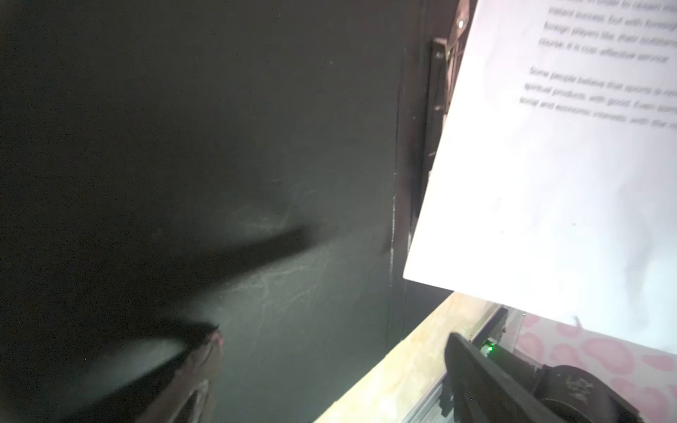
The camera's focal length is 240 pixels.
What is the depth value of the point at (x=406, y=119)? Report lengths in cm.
11.2 cm

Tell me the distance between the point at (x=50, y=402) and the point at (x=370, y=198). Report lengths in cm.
11.6 cm

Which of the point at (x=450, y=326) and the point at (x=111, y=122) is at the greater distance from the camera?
the point at (x=450, y=326)

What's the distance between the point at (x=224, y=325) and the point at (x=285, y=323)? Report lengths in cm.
2.6 cm

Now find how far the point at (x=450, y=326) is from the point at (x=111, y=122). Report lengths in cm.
27.7 cm

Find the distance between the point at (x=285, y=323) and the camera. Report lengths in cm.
10.2 cm

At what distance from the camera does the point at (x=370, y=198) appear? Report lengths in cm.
11.2 cm

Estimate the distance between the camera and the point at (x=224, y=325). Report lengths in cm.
8.5 cm

